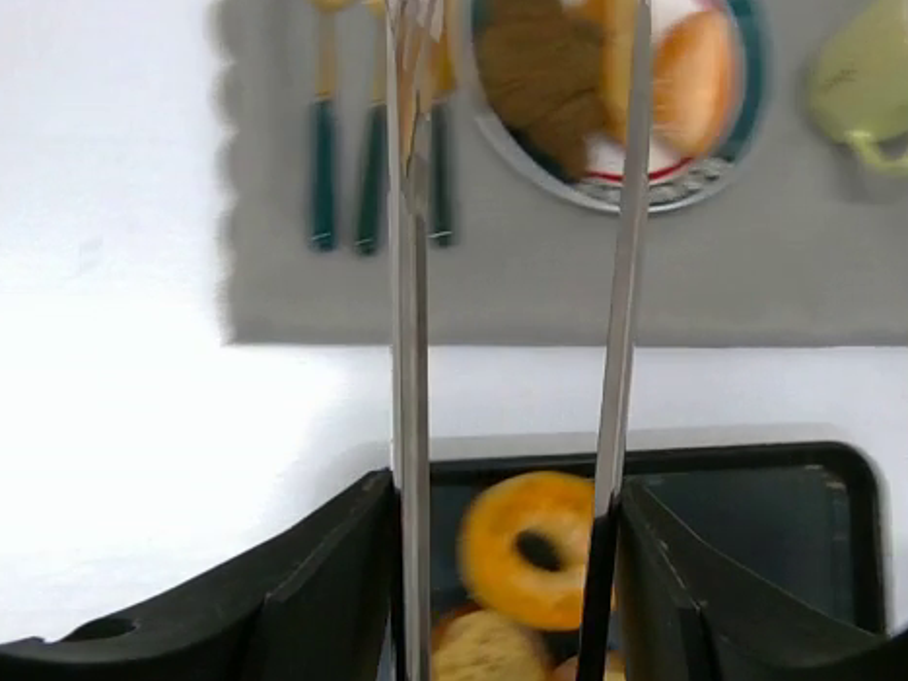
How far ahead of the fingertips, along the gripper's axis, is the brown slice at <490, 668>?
around 2.9 in
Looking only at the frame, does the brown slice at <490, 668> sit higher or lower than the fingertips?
lower
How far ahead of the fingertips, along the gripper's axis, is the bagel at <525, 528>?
around 5.2 in
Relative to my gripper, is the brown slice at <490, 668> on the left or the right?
left
